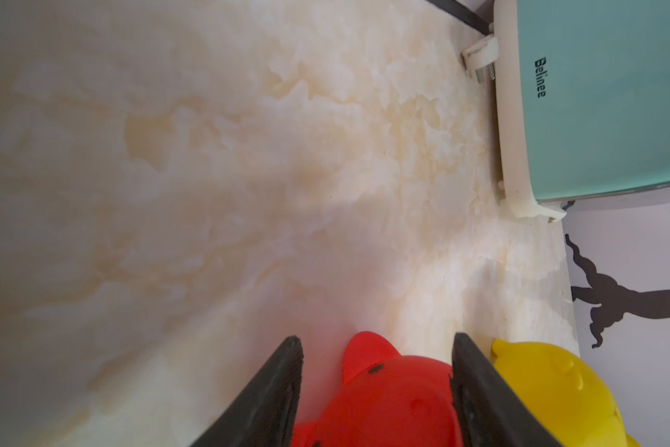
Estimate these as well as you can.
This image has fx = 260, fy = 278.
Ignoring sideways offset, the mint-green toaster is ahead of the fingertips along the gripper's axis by two hundred thirty millimetres.
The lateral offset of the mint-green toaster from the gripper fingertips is two hundred forty millimetres right.
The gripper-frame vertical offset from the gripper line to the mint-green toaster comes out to ninety-two millimetres up.
